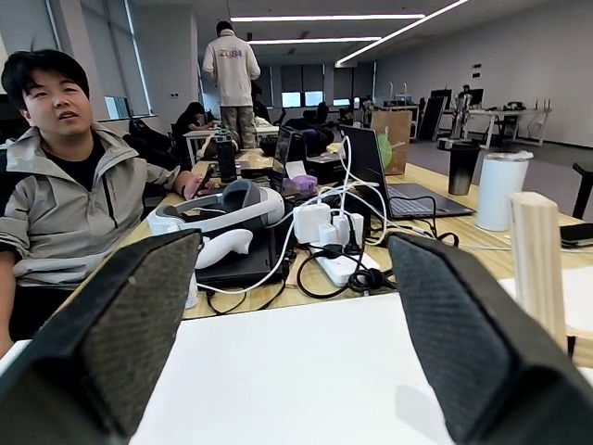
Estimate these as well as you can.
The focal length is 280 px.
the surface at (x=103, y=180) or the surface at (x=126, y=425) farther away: the surface at (x=103, y=180)
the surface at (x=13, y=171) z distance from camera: 72 centimetres
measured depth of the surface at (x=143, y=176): 94 centimetres
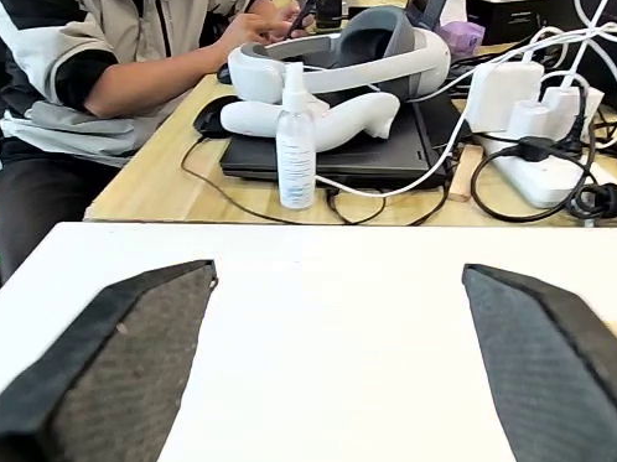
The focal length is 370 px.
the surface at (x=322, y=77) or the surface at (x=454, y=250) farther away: the surface at (x=322, y=77)
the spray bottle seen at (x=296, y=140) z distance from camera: 37 centimetres
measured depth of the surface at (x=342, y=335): 28 centimetres
